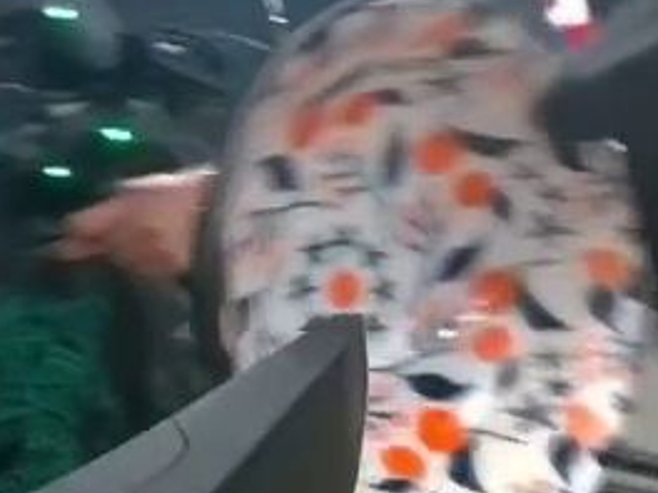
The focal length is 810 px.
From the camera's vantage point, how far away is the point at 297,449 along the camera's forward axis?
0.245ft

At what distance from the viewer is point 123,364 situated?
727 millimetres

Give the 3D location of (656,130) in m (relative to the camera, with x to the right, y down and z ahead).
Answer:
(0.080, -0.029, 0.186)

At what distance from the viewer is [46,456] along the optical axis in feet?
2.267

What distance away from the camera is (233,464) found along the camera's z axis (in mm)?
66

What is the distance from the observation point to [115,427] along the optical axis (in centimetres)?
72.2

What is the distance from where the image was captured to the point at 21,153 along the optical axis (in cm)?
66.1

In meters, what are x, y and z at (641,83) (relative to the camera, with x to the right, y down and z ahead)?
(0.075, -0.040, 0.184)

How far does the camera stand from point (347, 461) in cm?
9.1

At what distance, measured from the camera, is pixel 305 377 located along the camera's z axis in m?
0.082
